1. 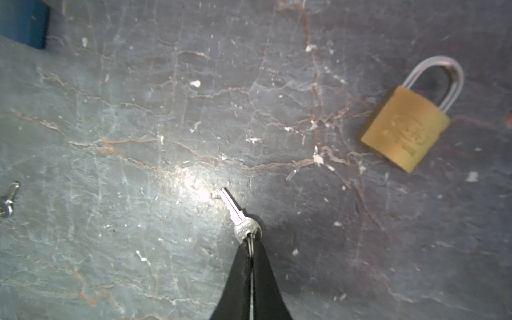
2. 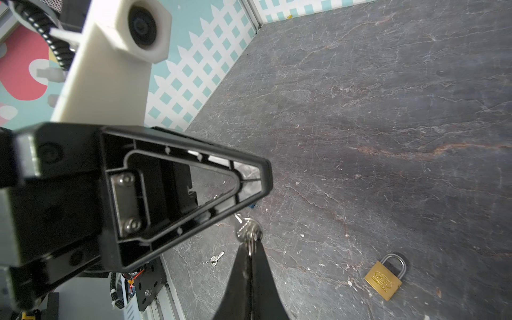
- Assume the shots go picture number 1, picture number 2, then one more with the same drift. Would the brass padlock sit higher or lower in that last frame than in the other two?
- lower
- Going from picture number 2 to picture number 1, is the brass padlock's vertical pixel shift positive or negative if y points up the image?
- positive
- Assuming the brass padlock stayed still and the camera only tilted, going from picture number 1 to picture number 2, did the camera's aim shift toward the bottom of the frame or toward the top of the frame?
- toward the top of the frame
